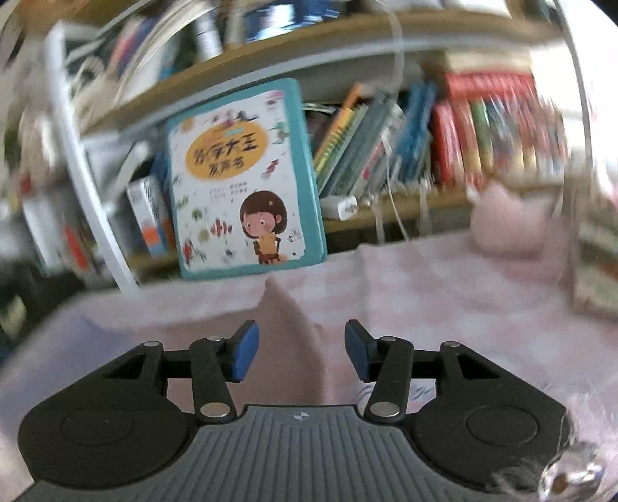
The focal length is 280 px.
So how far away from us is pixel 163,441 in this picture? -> 1.7 inches
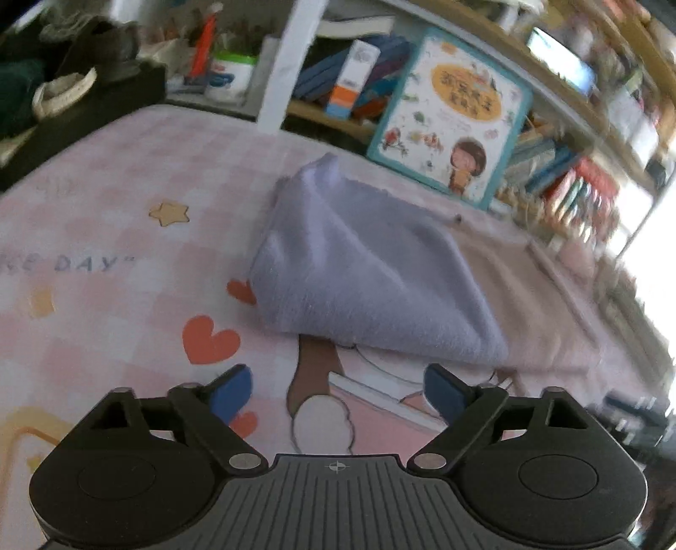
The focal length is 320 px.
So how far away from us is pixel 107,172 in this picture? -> 9.2 inches
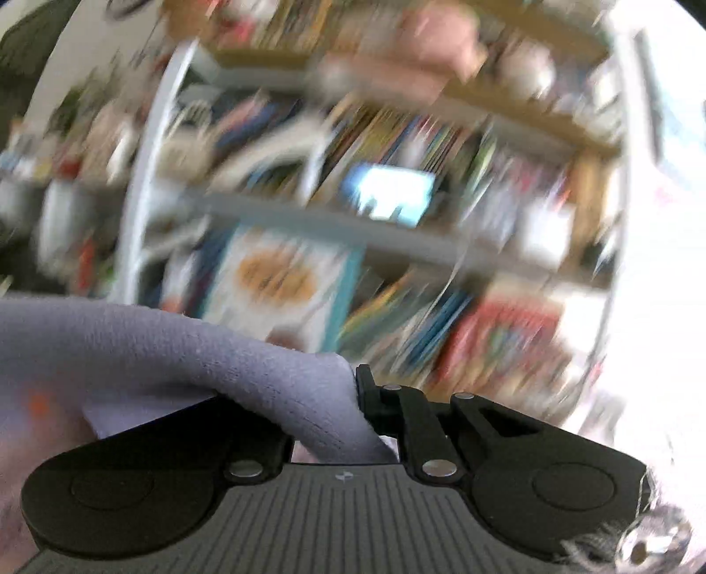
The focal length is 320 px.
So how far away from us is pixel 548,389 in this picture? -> 21.8 inches
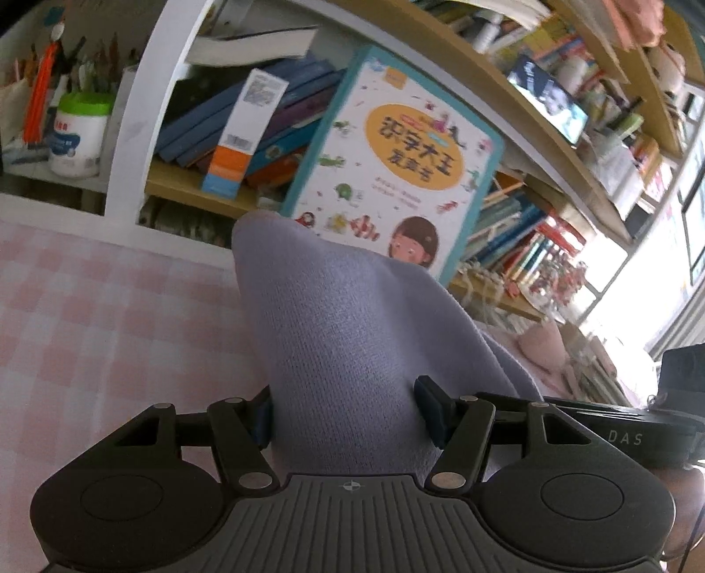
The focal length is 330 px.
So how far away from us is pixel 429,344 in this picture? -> 6.8 inches
